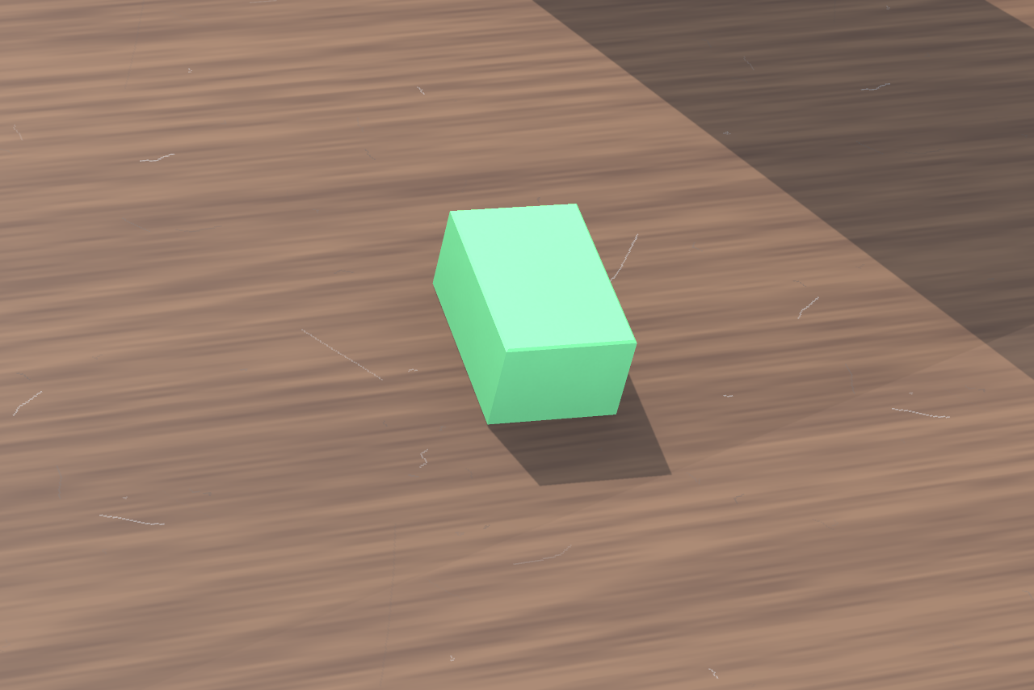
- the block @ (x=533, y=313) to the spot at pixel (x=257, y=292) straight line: 2.6 inches
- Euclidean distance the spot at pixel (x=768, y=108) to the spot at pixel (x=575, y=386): 5.1 inches
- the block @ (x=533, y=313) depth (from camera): 32.9 inches
